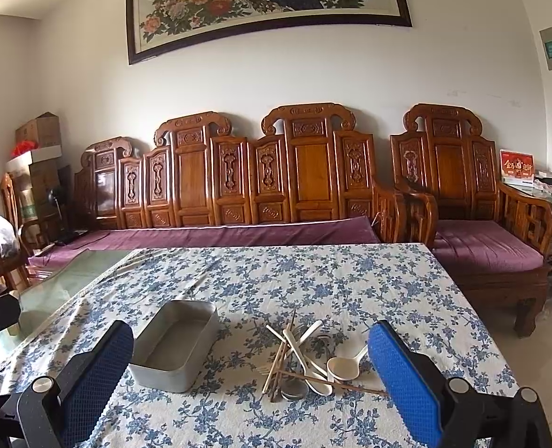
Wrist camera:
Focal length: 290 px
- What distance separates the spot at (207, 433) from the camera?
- 32.0 centimetres.
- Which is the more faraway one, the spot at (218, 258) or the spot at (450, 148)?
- The spot at (450, 148).
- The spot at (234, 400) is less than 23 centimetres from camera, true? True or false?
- False.
